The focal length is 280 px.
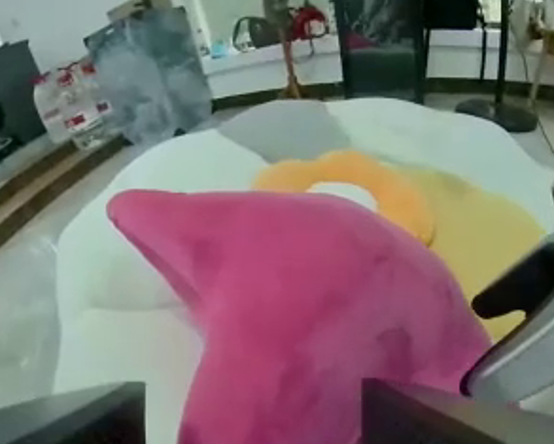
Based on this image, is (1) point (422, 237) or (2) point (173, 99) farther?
(2) point (173, 99)

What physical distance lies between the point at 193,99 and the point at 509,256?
2039 mm

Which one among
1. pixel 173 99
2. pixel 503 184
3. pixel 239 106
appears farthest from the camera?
pixel 239 106

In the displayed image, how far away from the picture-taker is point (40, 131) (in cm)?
209.0

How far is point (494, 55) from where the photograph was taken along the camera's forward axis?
1.41 meters

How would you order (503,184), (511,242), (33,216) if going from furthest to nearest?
(33,216) → (503,184) → (511,242)

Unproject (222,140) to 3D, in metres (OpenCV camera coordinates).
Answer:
(-0.117, -0.177, 0.604)

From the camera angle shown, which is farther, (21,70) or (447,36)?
(21,70)

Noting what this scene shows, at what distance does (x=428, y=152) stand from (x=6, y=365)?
119.3 centimetres

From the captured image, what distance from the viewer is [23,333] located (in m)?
0.64

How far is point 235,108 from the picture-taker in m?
2.16

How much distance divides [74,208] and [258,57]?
1545mm

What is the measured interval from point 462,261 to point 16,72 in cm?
321.5

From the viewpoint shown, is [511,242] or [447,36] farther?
[447,36]

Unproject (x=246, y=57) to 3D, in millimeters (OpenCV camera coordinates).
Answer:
(-205, -1183, 1908)

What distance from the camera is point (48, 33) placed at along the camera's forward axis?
2056mm

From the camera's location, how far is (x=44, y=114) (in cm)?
177.9

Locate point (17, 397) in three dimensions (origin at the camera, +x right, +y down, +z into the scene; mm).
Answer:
(-625, 420, 465)

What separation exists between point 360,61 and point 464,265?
1.23 m

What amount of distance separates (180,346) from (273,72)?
207.0cm

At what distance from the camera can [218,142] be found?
0.59 metres

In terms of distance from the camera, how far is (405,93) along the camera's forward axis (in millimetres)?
1295

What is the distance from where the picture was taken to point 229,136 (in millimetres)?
625
